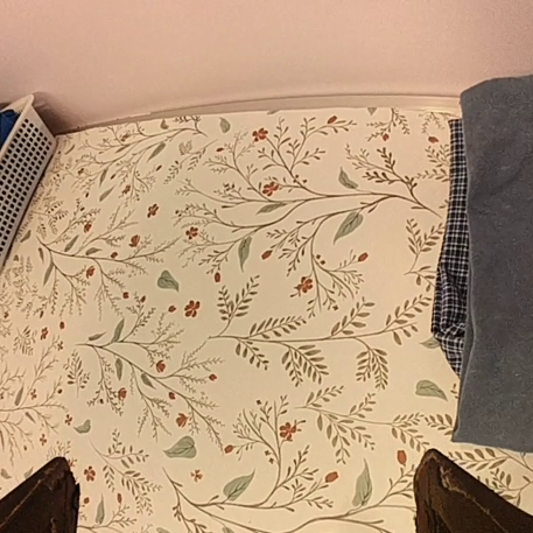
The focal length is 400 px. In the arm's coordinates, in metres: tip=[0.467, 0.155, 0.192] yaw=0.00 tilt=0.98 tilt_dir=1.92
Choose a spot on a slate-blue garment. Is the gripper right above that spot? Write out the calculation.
Slate-blue garment: at (531, 233)
Spot straight below the gripper: (372, 458)
Gap right in the image ~ 0.122 m
Gap up in the image ~ 0.104 m
Image right, in the arm's axes = (cos(yaw), sin(yaw)) = (cos(0.00), sin(0.00)) = (1.000, 0.000)
Image up, in the arm's axes = (-sin(yaw), cos(yaw)) = (0.000, 1.000)
Move = gap right * image right + gap up * image up = 0.122 * (1.000, 0.000) + 0.104 * (0.000, 1.000) = (0.122, 0.104) m
Target = tip + move = (0.467, 0.155) + (0.122, 0.104) = (0.589, 0.259) m
Length of the move = sqrt(0.122**2 + 0.104**2) = 0.160 m
Lined up (within 0.02 m)? 0.160 >= 0.02, so no
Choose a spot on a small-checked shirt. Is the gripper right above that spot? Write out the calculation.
Small-checked shirt: at (451, 268)
Spot straight below the gripper: (372, 458)
Gap right in the image ~ 0.075 m
Gap up in the image ~ 0.117 m
Image right, in the arm's axes = (cos(yaw), sin(yaw)) = (cos(0.00), sin(0.00)) = (1.000, 0.000)
Image up, in the arm's axes = (-sin(yaw), cos(yaw)) = (0.000, 1.000)
Move = gap right * image right + gap up * image up = 0.075 * (1.000, 0.000) + 0.117 * (0.000, 1.000) = (0.075, 0.117) m
Target = tip + move = (0.467, 0.155) + (0.075, 0.117) = (0.542, 0.272) m
Length of the move = sqrt(0.075**2 + 0.117**2) = 0.139 m
Lined up (within 0.02 m)? 0.139 >= 0.02, so no
